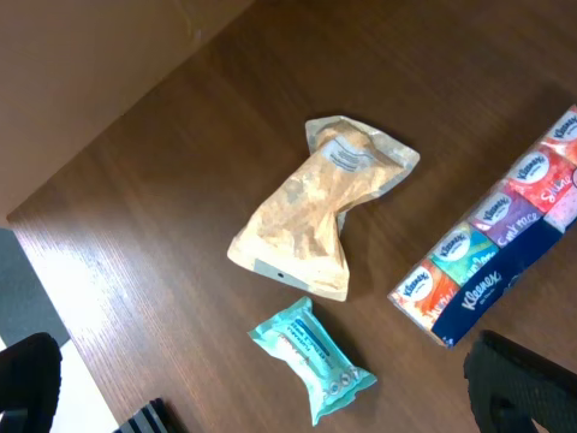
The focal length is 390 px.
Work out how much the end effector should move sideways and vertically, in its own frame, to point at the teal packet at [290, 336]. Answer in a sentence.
To center the teal packet at [290, 336] on the tool axis, the gripper moves 0.5 inches to the right and 8.6 inches down.
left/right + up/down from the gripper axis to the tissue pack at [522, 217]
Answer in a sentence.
The in-plane displacement from the gripper axis to the tissue pack at [522, 217] amounts to 9.3 inches to the right and 3.6 inches down.
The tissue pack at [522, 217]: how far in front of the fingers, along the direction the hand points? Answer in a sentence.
Along the gripper's pointing direction, the tissue pack at [522, 217] lies ahead of the fingertips by 10.5 inches.
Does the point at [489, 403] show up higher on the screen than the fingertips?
No.
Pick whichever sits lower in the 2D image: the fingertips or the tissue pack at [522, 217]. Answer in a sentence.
In the 2D image, the fingertips appear lower than the tissue pack at [522, 217].
